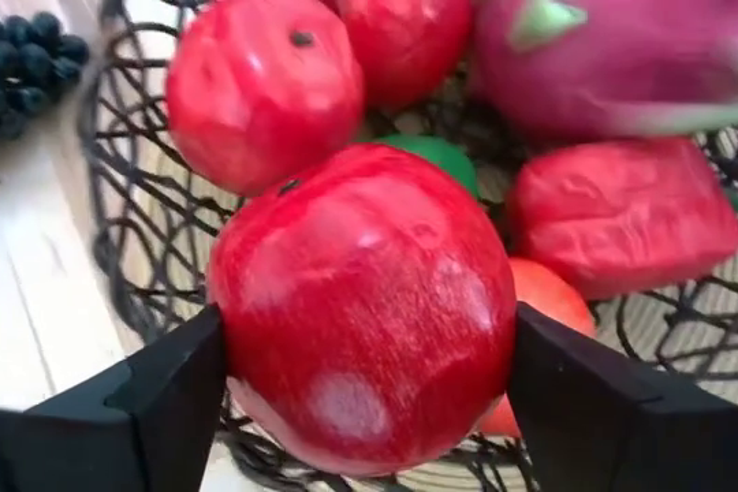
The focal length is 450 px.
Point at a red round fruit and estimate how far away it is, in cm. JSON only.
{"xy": [360, 282], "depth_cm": 8.6}
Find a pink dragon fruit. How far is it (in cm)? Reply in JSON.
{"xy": [600, 69], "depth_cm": 16.8}
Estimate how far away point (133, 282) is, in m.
0.264
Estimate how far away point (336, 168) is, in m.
0.100
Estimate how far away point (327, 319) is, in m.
0.088
